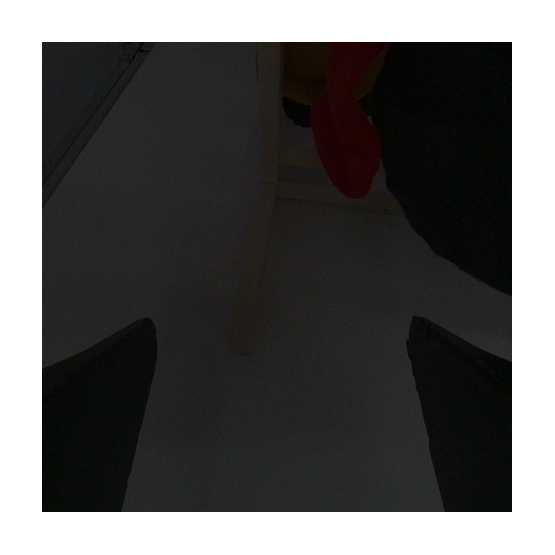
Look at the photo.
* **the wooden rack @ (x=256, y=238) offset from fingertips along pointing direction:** 122 millimeters
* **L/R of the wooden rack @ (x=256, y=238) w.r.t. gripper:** left
